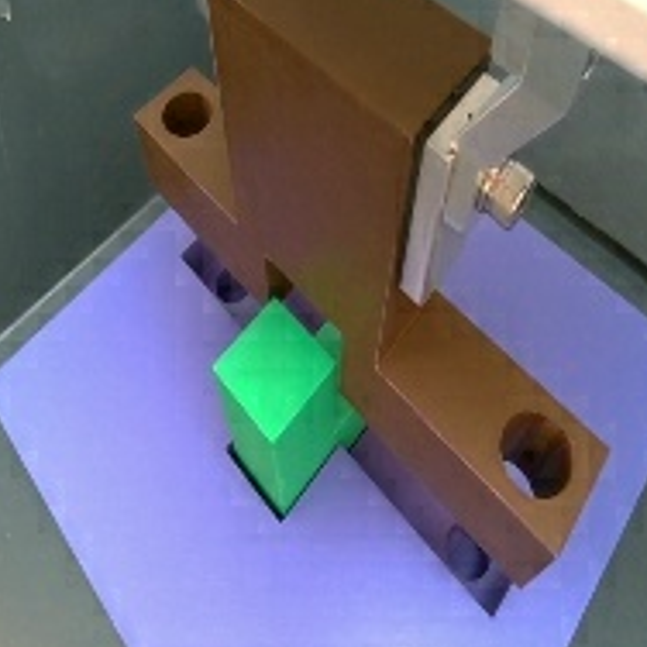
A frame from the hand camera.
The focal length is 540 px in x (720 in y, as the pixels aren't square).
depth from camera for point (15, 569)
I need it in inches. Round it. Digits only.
10
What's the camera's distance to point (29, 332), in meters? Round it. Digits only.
0.31
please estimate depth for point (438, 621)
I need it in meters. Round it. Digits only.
0.20
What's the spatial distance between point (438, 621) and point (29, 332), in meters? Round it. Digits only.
0.25
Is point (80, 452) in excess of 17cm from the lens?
Yep.
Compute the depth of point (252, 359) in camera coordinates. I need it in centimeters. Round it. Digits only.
18
